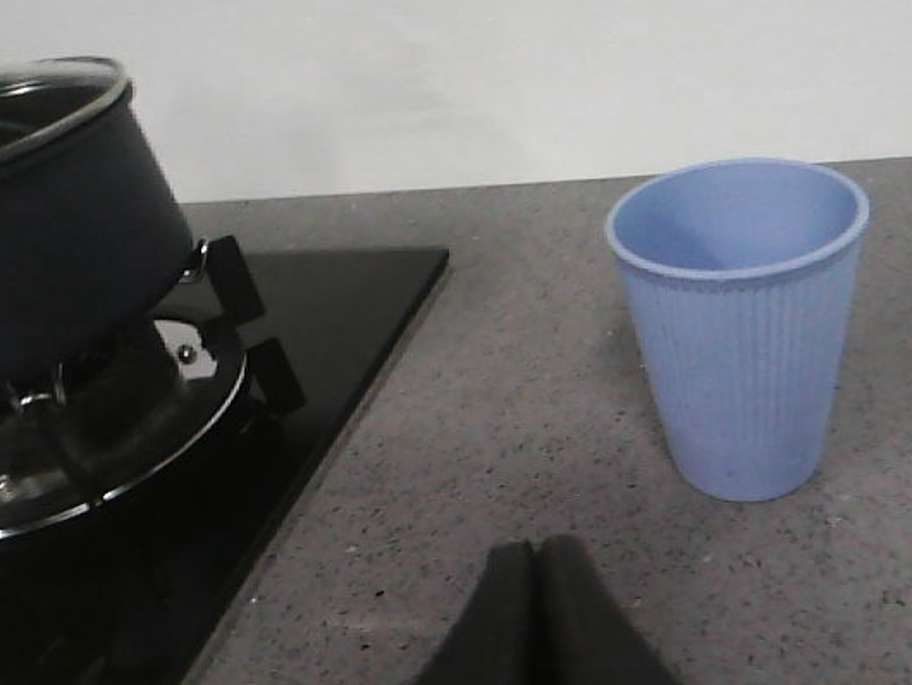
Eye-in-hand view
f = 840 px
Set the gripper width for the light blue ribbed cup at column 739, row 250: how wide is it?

2.8 inches

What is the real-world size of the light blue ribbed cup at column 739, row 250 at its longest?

4.7 inches

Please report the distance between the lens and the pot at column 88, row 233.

13.8 inches

